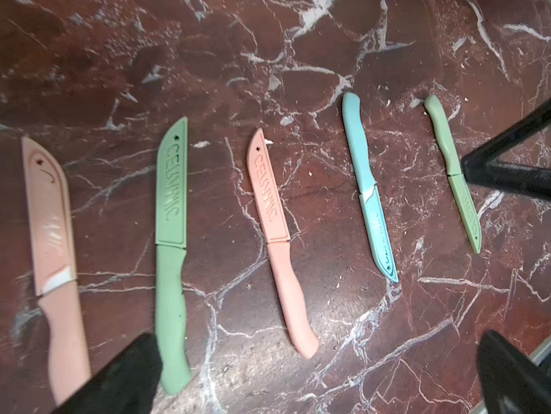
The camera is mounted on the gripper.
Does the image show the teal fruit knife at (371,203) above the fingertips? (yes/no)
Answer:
Yes.
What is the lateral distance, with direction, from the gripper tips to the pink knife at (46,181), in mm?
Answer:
Left: 162 mm.
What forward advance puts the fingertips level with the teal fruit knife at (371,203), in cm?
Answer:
19.1 cm.
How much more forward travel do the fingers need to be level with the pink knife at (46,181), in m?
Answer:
0.106 m.
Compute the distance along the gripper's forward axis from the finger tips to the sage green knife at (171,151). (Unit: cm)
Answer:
14.5 cm.
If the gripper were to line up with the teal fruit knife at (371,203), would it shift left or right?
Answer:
Right.
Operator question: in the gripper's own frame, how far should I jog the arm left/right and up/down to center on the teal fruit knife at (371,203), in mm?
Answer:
Right: 51 mm, down: 82 mm.
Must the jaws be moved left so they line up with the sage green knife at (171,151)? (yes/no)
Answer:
Yes.
